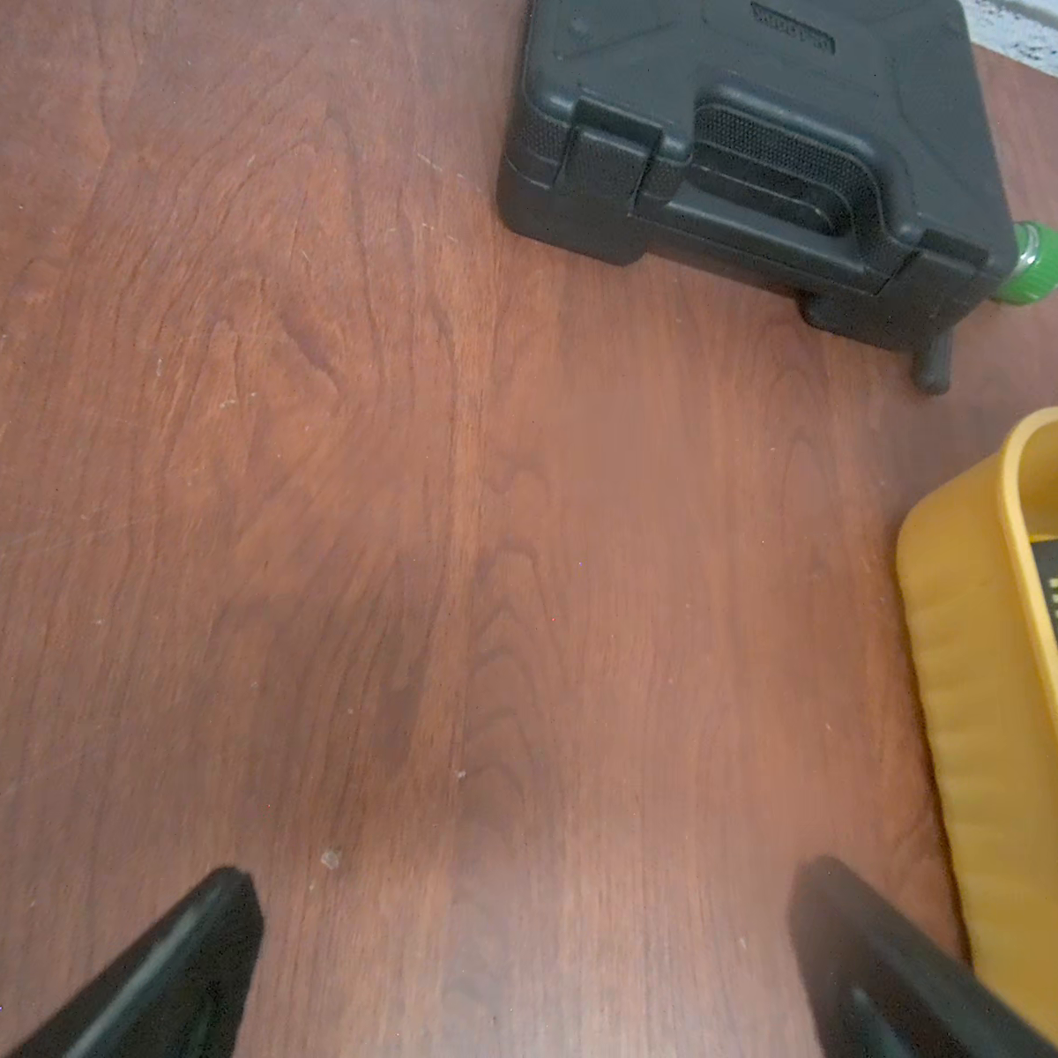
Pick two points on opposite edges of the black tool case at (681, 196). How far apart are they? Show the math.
True size ≈ 22.8 cm
Edge pixels: (498, 196), (1003, 196)
Apparent size = 1003 - 498 = 505 px
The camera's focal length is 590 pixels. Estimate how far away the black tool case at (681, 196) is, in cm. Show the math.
Depth = focal length × true size / apparent size = 590 × 22.8 / 505 = 26.6 cm
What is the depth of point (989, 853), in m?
0.211
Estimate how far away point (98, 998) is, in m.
0.064
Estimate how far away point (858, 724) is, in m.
0.241
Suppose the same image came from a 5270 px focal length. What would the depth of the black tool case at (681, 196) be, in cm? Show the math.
Depth = focal length × true size / apparent size = 5270 × 22.8 / 505 = 237.9 cm
